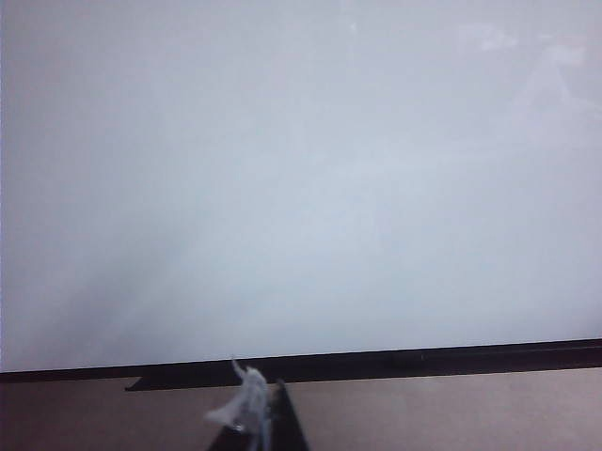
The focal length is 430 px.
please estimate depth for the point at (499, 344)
46.3 centimeters.
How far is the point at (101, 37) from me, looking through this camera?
38.5 centimeters.
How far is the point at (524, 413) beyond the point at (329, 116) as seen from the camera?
82.0 centimeters.
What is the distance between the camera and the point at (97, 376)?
53.1 centimeters.
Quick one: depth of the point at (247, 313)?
48.1 centimeters.
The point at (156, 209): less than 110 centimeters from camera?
Yes.
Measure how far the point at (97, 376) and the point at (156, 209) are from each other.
24.4 centimeters.
